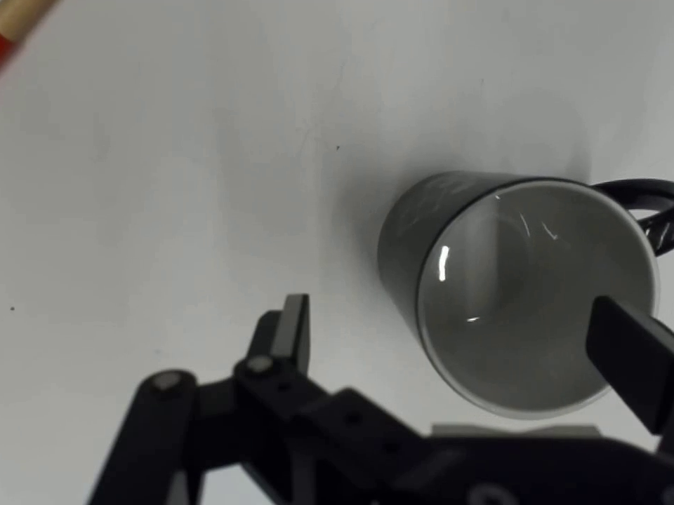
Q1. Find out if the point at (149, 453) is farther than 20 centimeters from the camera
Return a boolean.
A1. false

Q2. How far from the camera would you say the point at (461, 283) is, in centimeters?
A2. about 25.9 centimeters

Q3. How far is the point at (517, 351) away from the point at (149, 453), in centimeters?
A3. about 17.0 centimeters

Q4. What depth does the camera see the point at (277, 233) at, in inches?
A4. about 10.0 inches

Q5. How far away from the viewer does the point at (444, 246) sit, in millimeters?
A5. about 257 millimeters

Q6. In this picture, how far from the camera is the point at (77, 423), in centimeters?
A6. about 26.9 centimeters

